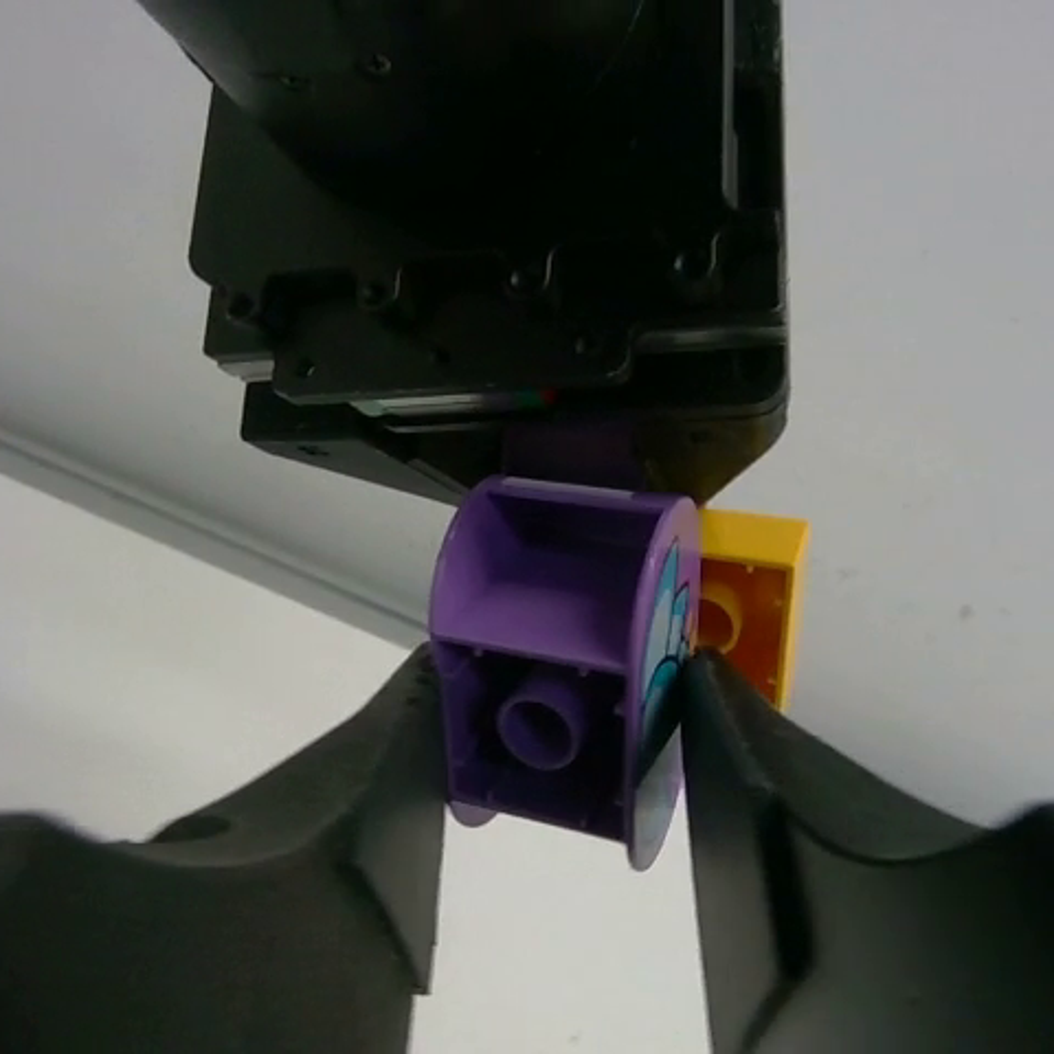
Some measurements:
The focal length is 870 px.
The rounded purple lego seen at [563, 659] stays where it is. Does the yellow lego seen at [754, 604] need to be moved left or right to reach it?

left

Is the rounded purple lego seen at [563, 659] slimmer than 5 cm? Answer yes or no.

yes

